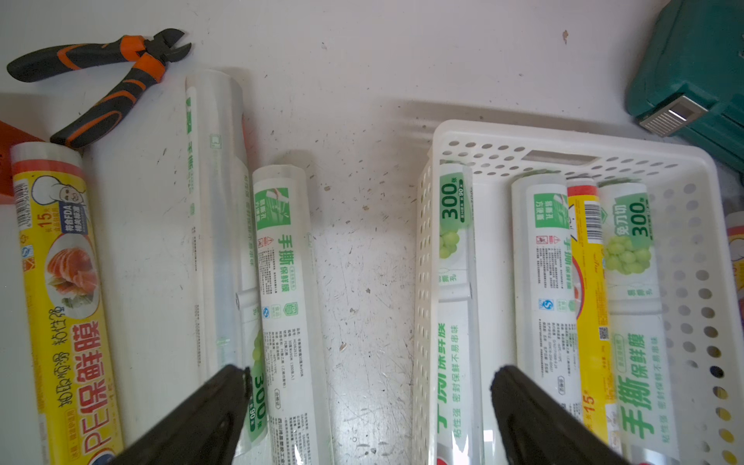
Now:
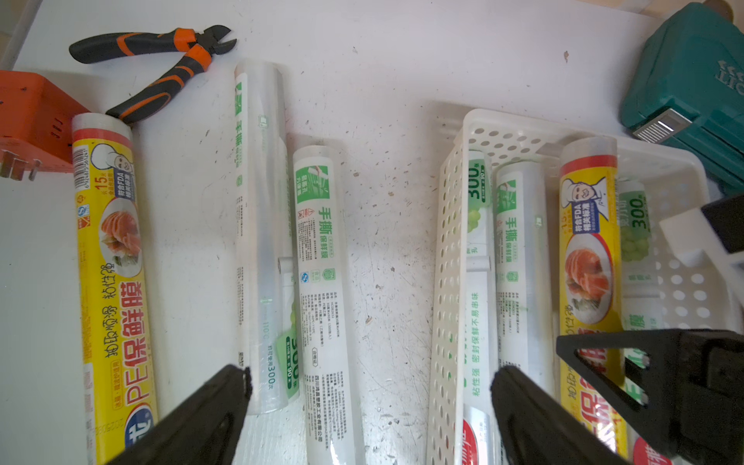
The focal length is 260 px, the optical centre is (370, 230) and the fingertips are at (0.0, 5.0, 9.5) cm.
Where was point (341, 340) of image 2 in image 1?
[305, 380]
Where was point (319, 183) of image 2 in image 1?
[278, 208]
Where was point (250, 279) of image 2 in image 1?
[206, 318]
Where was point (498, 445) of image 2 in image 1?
out of view
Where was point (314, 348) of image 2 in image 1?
[276, 390]
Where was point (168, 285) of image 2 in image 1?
[131, 319]
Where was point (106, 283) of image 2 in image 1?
[56, 328]
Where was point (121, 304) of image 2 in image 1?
[73, 349]
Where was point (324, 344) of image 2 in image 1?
[287, 385]
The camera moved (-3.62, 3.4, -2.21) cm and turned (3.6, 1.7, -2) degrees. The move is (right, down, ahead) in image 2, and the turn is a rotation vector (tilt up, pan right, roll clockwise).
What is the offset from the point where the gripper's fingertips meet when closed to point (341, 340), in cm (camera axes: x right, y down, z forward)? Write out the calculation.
Match in image 1: (305, 380)
Lens distortion: small
Corrected for the turn = (305, 380) rotated by (-3.6, -1.7, 2) degrees = (288, 401)
Parallax in y = 401 - 340 = 61 px
Pixels from centre = 401 - 230 = 171 px
Depth = (focal length * move down - pixels from centre * move ahead) / parallax = (260 * 3.4 - 171 * (-2.21)) / 61 = (884 - (-377.91)) / 61 = 1261.91 / 61 = 20.7 cm
Right of the camera: about -2.3 cm
Down from the camera: about 8.2 cm
From the fingertips = (right, down, depth) - fingertips = (-2.3, 8.2, 20.7) - (0.0, 5.0, 9.5) = (-2.3, 3.2, 11.2) cm
If I closed now, would that point be between the fingertips? no
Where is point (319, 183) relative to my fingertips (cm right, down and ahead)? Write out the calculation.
Match in image 1: (278, 208)
Lens distortion: small
Corrected for the turn = (278, 208) rotated by (-3.6, -1.7, 2) degrees = (270, 221)
Parallax in x = 270 - 319 = -49 px
Pixels from centre = 270 - 370 = -100 px
Depth = (focal length * move right - pixels from centre * move ahead) / parallax = (260 * (-3.62) - (-100) * (-2.21)) / (-49) = (-941.2 - 221) / (-49) = -1162.2 / (-49) = 23.7 cm
Right of the camera: about -4.7 cm
Down from the camera: about -4.0 cm
From the fingertips = (right, down, depth) - fingertips = (-4.7, -4.0, 23.7) - (0.0, 5.0, 9.5) = (-4.7, -9.0, 14.2) cm
If I closed now, would that point be between the fingertips? no
